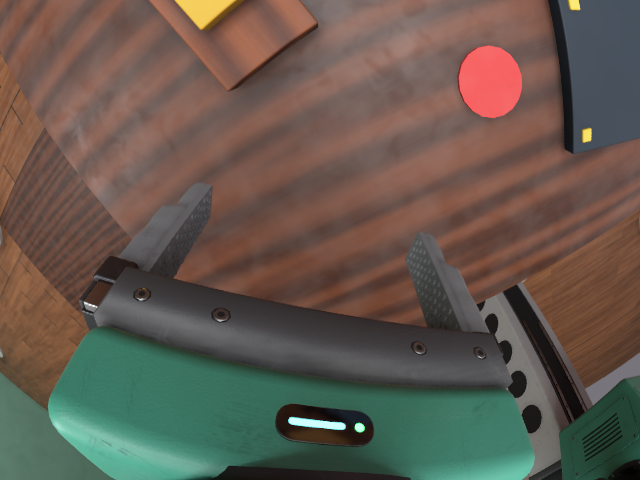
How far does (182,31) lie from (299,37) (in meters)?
0.094

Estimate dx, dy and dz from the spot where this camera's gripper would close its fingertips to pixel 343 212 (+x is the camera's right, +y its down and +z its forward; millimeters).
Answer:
(27, -19, 151)

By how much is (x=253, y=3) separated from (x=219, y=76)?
0.211 ft

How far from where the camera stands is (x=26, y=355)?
2056mm

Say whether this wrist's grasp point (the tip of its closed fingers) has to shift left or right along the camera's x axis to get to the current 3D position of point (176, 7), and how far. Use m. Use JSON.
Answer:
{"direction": "left", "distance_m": 0.110}

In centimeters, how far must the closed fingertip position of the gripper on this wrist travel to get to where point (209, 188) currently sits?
5.7

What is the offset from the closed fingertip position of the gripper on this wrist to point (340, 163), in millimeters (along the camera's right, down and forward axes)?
(22, -63, 122)

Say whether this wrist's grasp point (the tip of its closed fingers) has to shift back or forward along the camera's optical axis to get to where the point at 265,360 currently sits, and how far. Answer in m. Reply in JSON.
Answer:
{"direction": "back", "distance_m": 0.102}

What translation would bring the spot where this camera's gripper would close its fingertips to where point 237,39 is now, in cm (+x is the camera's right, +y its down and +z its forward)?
(-6.0, -14.4, 3.5)

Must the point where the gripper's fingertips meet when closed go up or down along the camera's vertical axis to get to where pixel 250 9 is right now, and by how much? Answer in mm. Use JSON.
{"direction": "up", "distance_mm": 164}

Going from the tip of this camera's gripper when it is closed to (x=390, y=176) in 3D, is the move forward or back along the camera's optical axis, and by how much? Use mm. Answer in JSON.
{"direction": "forward", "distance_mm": 128}

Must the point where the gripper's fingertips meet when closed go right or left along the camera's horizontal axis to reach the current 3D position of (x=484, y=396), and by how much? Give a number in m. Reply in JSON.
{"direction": "right", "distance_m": 0.044}

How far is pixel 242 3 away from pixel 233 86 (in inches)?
2.69

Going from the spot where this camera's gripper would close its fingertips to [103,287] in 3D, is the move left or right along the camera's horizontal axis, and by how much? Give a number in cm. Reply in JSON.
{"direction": "left", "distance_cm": 6.1}

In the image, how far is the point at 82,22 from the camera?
196mm

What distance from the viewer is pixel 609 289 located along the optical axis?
4.712 ft

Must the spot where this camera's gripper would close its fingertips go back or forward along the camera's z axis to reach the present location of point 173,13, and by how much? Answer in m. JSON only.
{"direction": "forward", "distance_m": 0.019}

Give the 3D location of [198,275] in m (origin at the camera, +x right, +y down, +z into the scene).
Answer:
(-0.149, 0.044, 0.364)

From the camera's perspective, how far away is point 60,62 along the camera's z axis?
21.5 centimetres

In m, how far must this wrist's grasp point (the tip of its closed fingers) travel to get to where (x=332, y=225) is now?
0.160
